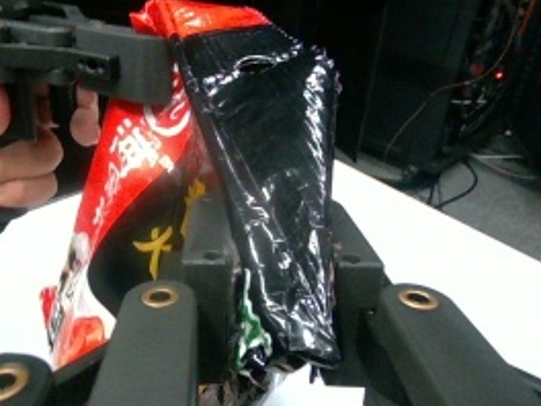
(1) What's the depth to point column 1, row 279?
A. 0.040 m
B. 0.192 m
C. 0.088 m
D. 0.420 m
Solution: D. 0.420 m
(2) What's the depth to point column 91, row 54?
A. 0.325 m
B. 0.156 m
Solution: B. 0.156 m
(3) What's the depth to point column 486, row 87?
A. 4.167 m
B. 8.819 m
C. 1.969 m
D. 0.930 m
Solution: C. 1.969 m
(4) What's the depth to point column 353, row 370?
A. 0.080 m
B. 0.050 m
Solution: A. 0.080 m
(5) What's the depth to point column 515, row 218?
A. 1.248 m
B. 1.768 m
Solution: B. 1.768 m
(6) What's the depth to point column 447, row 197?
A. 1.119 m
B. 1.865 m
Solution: B. 1.865 m
